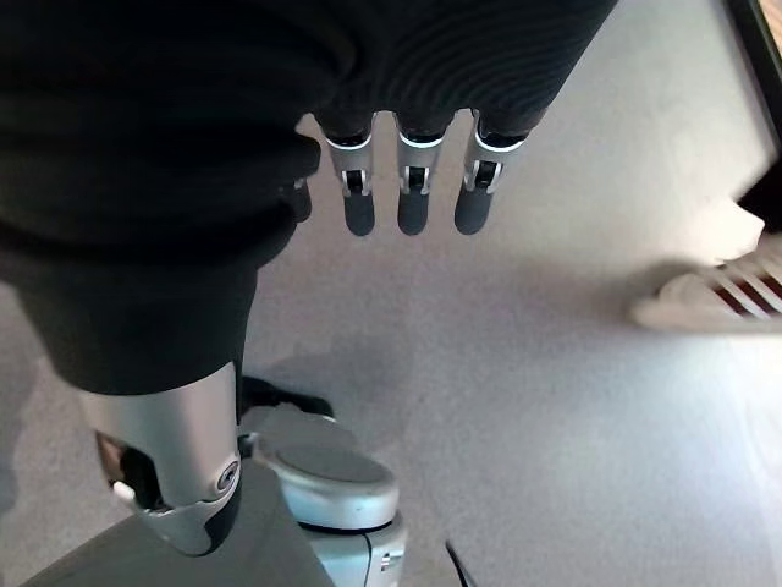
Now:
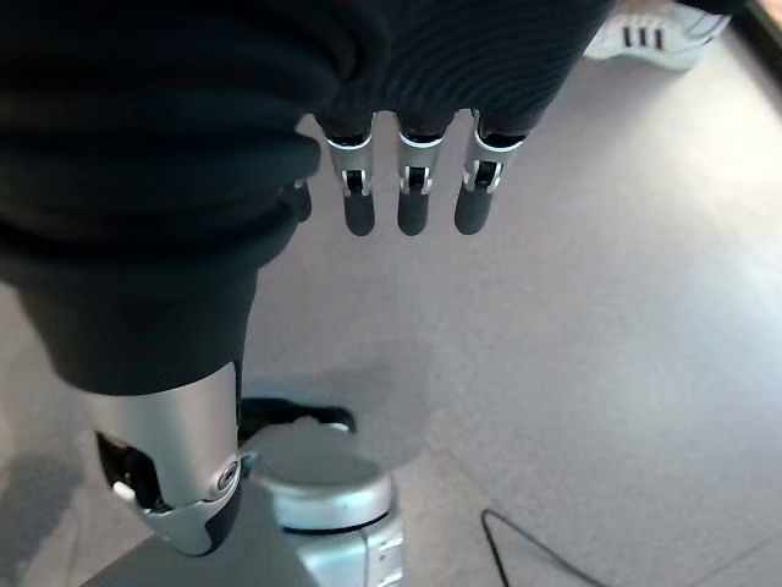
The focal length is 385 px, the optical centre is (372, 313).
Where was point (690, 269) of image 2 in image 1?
[680, 364]
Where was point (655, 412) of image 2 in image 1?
[613, 490]
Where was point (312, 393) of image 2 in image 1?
[294, 382]
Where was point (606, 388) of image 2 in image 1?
[575, 455]
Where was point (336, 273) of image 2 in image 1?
[351, 270]
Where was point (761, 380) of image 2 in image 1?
[714, 486]
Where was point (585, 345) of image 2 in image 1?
[567, 409]
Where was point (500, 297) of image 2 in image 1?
[501, 340]
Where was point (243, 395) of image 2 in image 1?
hidden
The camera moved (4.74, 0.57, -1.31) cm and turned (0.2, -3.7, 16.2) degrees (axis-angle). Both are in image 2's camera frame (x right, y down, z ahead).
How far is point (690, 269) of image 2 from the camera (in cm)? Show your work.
In image 1: (680, 364)
Lens distortion: small
Corrected for the turn = (680, 364) rotated by (-0.2, 3.7, -16.2) degrees = (725, 272)
Parallax in x = 725 - 690 = 35 px
Pixels from centre = 725 - 372 = 353 px
Depth = (focal length × move right - pixels from centre × move ahead) / parallax = (385 × 4.74 - 353 × (-1.31)) / 35 = (1824.9 - (-462.43)) / 35 = 2287.33 / 35 = 65.4 cm
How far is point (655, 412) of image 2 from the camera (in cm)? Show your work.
In image 1: (613, 490)
Lens distortion: small
Corrected for the turn = (613, 490) rotated by (-0.2, 3.7, -16.2) degrees = (692, 419)
Parallax in x = 692 - 655 = 37 px
Pixels from centre = 692 - 372 = 320 px
Depth = (focal length × move right - pixels from centre × move ahead) / parallax = (385 × 4.74 - 320 × (-1.31)) / 37 = (1824.9 - (-419.2)) / 37 = 2244.1 / 37 = 60.7 cm
